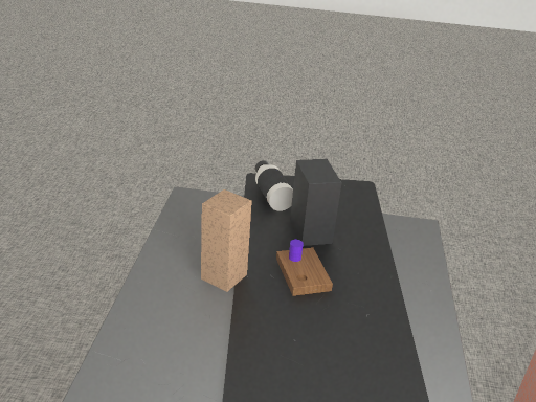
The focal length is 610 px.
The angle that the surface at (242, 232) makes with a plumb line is 0 degrees.
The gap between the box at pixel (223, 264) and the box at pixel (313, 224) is 13 centimeters.
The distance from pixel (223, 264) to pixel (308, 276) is 14 centimeters.
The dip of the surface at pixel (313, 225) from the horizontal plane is 90 degrees.
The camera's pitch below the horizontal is 32 degrees.
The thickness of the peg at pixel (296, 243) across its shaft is 2 centimeters.
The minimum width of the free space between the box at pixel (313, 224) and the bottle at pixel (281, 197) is 3 centimeters.
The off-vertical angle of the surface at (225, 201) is 90 degrees.
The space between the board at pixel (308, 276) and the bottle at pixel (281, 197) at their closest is 14 centimeters.
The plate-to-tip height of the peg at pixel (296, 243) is 3 centimeters.
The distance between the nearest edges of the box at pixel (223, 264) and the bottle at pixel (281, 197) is 18 centimeters.
